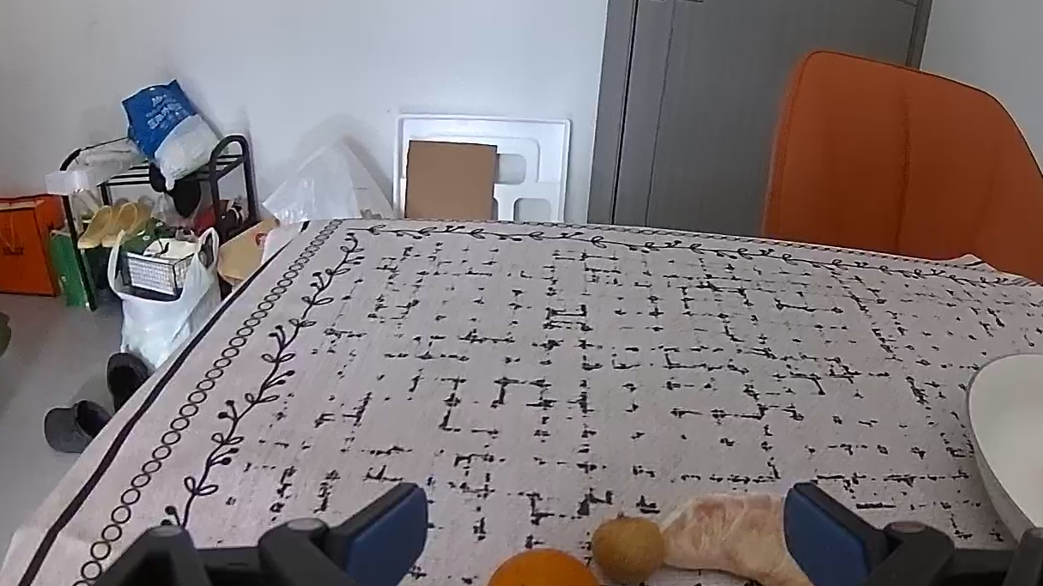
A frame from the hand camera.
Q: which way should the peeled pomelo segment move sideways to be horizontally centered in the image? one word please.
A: Left
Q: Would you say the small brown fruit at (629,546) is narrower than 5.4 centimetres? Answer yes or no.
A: Yes
